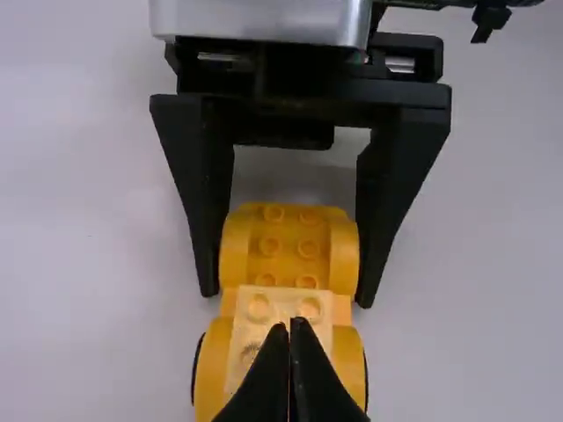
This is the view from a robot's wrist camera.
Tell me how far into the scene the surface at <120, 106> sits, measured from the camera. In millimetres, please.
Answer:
215 millimetres.
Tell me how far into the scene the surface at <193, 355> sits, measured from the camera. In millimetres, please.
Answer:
143 millimetres.
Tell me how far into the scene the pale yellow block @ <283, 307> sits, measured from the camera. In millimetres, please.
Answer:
117 millimetres.
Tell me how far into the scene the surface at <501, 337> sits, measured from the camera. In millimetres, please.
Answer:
152 millimetres.
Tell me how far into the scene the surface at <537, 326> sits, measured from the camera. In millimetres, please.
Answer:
155 millimetres.
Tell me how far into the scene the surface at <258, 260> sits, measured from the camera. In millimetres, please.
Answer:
141 millimetres.
